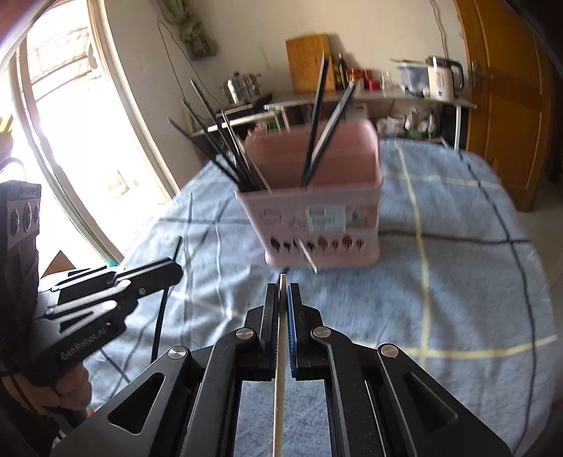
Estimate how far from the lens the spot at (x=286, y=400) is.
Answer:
About 0.156 m.
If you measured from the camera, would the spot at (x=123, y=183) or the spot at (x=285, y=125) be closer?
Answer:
The spot at (x=285, y=125).
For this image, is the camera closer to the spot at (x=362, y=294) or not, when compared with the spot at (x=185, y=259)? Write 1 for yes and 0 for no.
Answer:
1
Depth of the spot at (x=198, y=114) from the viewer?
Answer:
About 1.390 m.
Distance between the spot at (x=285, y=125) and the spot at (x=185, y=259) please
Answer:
About 1.097 m.
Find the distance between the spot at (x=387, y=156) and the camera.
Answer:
About 0.399 m.
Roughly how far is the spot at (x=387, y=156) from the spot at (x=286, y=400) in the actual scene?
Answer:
About 0.458 m.
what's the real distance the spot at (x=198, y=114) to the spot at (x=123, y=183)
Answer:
About 2.962 m.
